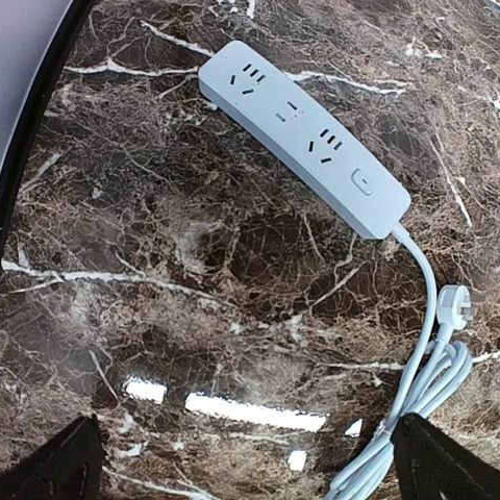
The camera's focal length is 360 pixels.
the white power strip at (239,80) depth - 8.8 inches.
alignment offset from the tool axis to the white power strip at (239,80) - Left 0.3 inches and up 4.0 inches.
